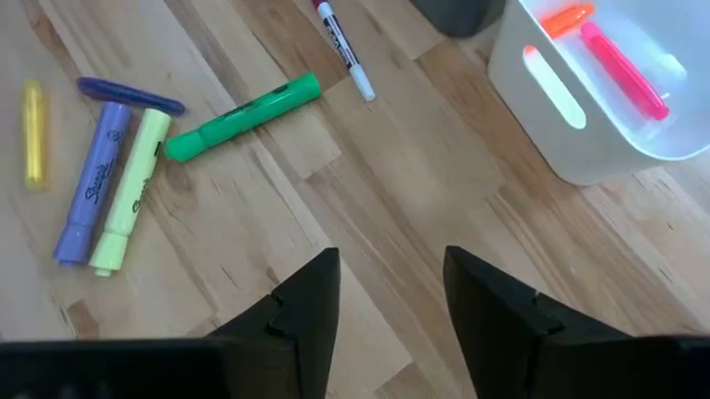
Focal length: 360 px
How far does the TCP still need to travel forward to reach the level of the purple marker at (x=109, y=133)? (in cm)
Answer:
To be level with the purple marker at (x=109, y=133), the gripper must still advance 16.6 cm.
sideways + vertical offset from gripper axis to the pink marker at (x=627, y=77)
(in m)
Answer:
Aligning the claw with the pink marker at (x=627, y=77) in the end effector's frame takes 0.183 m to the right and 0.049 m up.
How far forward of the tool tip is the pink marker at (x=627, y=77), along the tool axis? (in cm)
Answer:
The remaining forward travel before the fingers are even with the pink marker at (x=627, y=77) is 17.9 cm.
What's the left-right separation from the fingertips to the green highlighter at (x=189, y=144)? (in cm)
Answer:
Compared with the fingertips, the green highlighter at (x=189, y=144) sits off to the side by 13.6 cm to the left.
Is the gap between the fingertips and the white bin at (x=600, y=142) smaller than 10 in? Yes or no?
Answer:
yes
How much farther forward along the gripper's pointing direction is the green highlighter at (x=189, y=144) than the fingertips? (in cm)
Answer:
In the pointing direction, the distance still to close between the jaws and the green highlighter at (x=189, y=144) is 16.1 cm.
